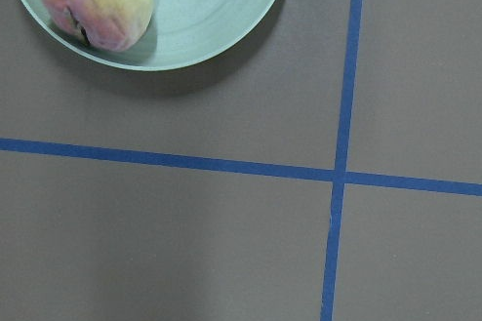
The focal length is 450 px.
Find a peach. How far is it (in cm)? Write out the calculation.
Pixel: (98, 7)
Endpoints: (49, 12), (152, 12)
Apparent size = 152 - 49 = 103 px
Physical size ~ 7.2 cm
Distance from the camera = focal length * physical size / apparent size = 450 * 7.2 / 103 = 31.5 cm
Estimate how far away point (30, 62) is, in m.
0.372
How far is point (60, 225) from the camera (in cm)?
37.5
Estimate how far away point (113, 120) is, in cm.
37.6
